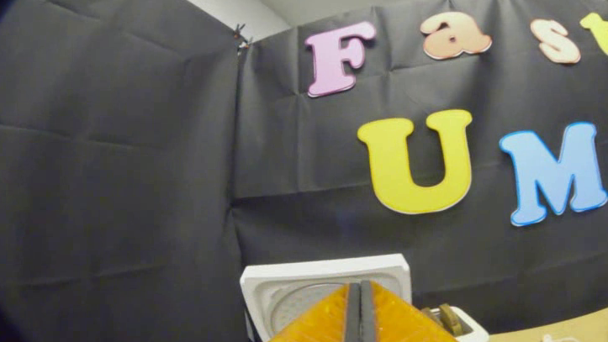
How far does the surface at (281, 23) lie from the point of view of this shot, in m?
3.048

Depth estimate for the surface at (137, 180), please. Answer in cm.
75.5

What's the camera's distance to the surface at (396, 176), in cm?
79.6

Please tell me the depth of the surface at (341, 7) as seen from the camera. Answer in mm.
2756

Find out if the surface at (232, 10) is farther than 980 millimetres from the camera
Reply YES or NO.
YES

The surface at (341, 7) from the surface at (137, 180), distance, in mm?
3216

